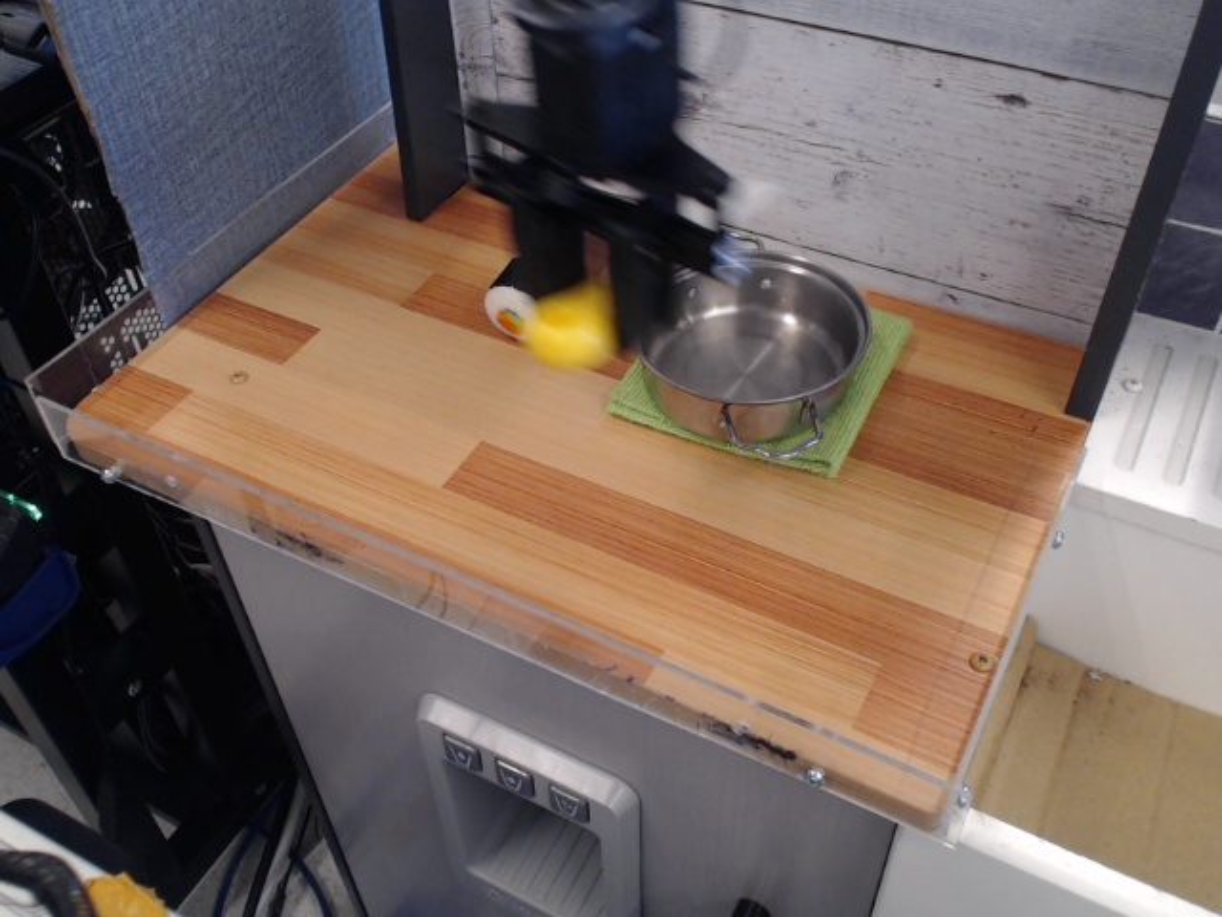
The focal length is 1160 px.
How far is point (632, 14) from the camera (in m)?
0.320
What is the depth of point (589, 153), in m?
0.348
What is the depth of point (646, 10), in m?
0.325
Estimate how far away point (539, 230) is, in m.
0.382
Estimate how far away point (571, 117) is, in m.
0.344
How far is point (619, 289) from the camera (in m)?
0.369
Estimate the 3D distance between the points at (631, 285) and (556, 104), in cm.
5.9
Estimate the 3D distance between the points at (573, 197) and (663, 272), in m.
0.039
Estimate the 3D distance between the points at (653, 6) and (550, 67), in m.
0.034
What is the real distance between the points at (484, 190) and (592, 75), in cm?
7.9
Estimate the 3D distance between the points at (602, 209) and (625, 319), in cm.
3.6
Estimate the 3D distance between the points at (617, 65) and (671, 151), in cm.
3.3
